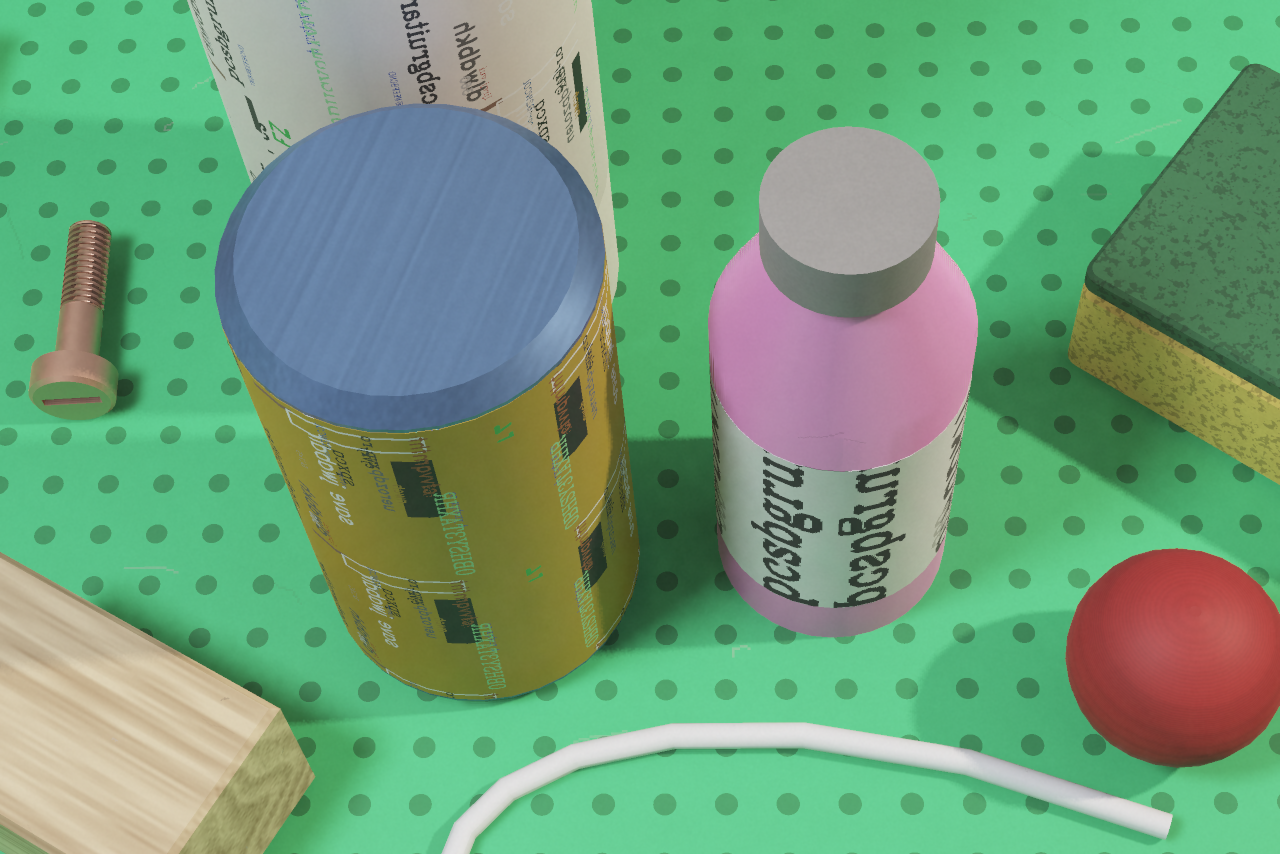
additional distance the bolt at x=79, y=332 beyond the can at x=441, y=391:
138mm
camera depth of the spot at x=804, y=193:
361mm
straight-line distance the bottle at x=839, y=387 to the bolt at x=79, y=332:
195mm
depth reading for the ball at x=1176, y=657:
405mm
